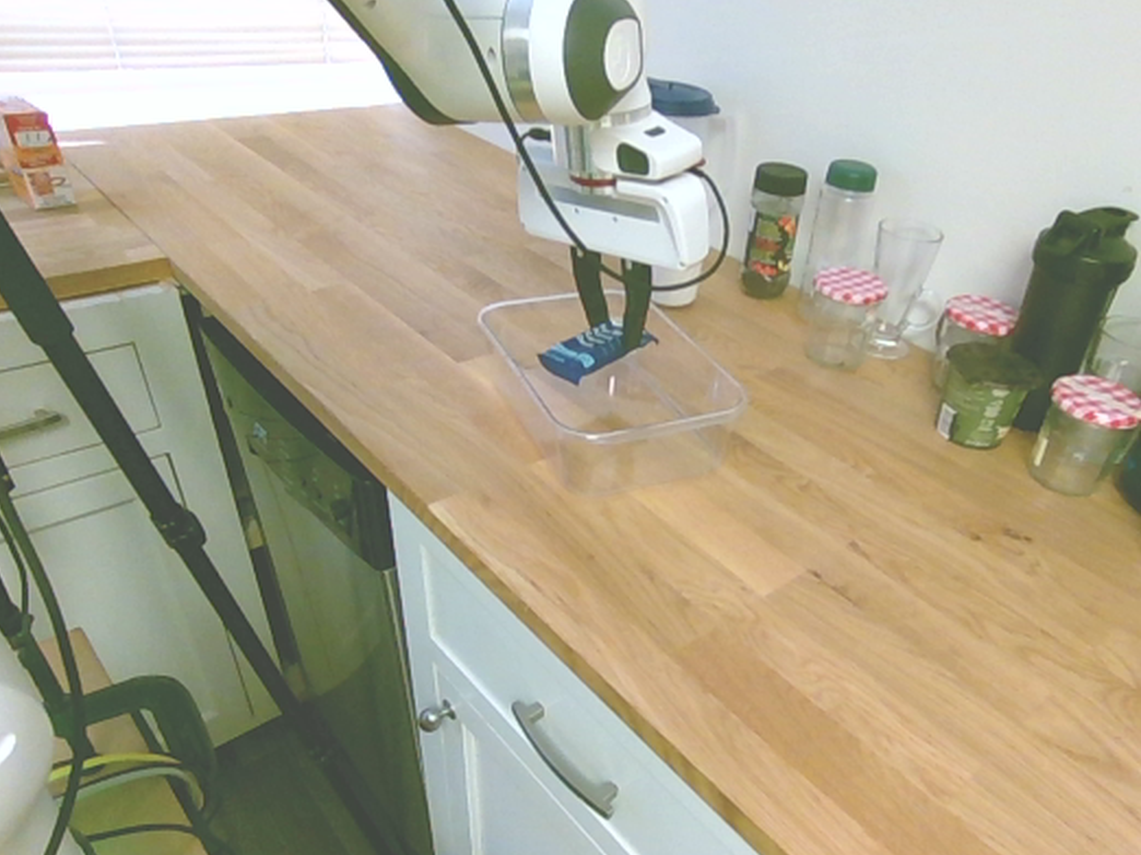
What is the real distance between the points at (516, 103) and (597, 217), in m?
0.159
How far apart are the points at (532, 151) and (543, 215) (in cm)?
5.5
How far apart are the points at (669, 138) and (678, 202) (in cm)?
5.2
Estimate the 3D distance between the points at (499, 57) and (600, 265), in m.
0.246
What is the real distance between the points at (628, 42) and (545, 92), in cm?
7.6
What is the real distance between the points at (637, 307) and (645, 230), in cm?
8.4
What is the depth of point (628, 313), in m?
0.807
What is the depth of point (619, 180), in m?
0.710
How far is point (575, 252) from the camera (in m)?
0.807
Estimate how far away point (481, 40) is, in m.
0.584
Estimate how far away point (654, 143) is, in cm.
68.5
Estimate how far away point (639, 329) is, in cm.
82.3
